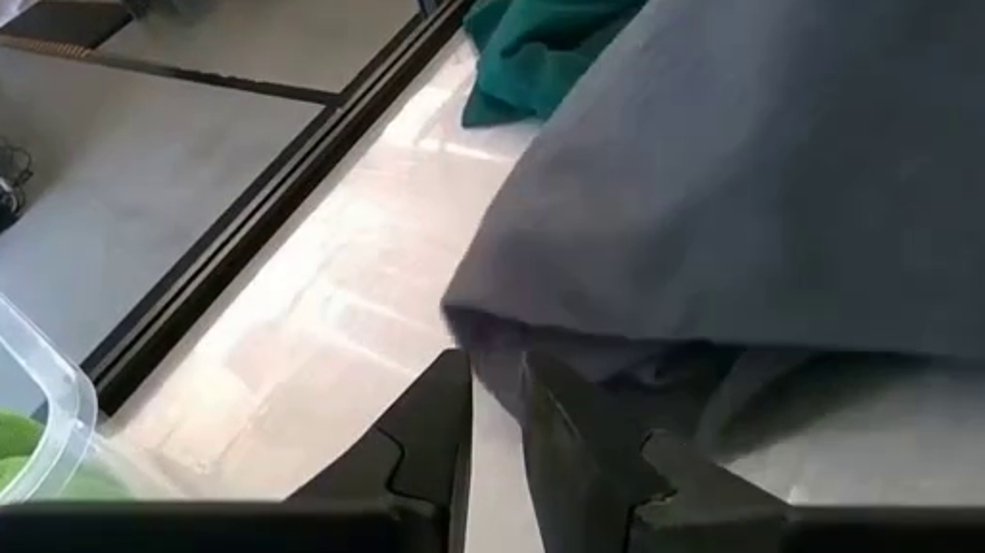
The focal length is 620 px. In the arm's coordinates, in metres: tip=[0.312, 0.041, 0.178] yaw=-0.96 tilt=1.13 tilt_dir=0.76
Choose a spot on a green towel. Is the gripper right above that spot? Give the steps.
Green towel: pixel (544, 25)
Spot straight below the gripper: below the picture
Offset right in the picture ≈ 0.024 m
Offset up in the picture ≈ 0.388 m
Picture right, in the arm's axes = (cos(yaw), sin(yaw)) = (cos(-0.96), sin(-0.96)) = (0.574, -0.819)
Picture up, in the arm's axes = (-sin(yaw), cos(yaw)) = (0.819, 0.574)
Move = offset right × picture right + offset up × picture up = 0.024 × (0.574, -0.819) + 0.388 × (0.819, 0.574) = (0.332, 0.203) m
New position = tip + move = (0.312, 0.041) + (0.332, 0.203) = (0.644, 0.244) m
Length of the move = √(0.332² + 0.203²) = 0.389 m
Lined up (within 0.02 m)? 0.389 ≥ 0.02, so no
